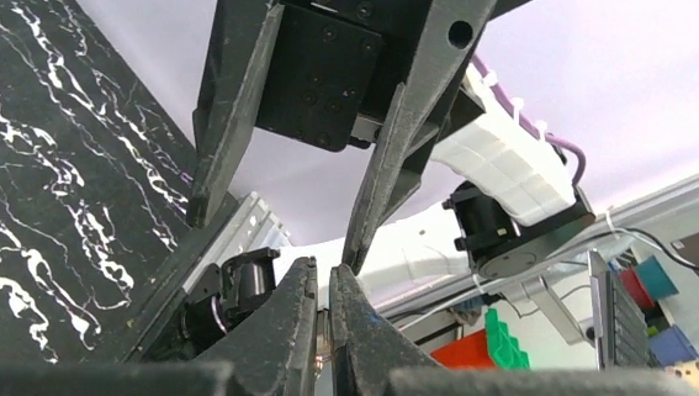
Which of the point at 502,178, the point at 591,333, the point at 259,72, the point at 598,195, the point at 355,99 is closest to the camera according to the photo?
the point at 259,72

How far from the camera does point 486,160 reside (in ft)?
1.28

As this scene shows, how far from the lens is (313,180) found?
82.9 centimetres

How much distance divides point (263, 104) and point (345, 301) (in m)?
0.12

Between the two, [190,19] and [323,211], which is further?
[323,211]

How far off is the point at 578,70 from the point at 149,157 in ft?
1.85

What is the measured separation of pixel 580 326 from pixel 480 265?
0.46 meters

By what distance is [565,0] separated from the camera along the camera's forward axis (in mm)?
644

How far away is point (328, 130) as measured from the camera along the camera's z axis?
21.2cm

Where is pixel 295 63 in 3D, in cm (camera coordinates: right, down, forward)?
(-2.0, -5.0, 19.9)

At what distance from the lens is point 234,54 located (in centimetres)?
15.5

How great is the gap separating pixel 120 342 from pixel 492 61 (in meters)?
0.55

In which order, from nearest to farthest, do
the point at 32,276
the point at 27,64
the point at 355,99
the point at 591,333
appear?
the point at 355,99 → the point at 32,276 → the point at 27,64 → the point at 591,333

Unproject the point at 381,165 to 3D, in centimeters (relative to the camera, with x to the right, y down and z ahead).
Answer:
(0.9, -0.9, 15.4)

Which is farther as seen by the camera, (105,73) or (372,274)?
(105,73)

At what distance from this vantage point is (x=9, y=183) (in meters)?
0.51

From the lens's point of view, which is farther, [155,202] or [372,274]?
[155,202]

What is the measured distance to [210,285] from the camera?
0.67 m

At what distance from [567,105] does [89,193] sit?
599mm

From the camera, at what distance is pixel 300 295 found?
0.11 meters

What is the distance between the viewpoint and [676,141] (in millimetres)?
703

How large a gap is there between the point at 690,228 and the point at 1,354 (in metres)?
0.84

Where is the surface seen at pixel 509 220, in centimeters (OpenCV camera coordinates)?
(15.0, 2.1, 50.5)
